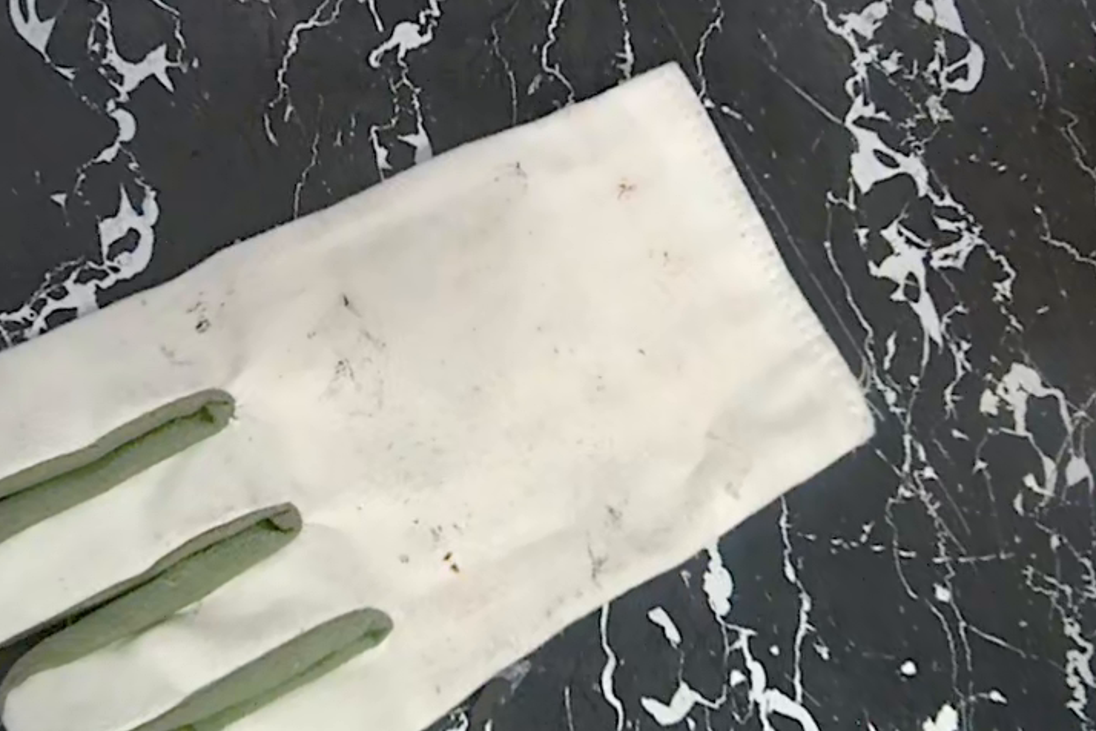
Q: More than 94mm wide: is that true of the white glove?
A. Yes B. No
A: A. Yes
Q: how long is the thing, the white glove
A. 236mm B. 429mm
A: A. 236mm
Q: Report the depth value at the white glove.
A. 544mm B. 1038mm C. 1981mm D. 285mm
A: D. 285mm
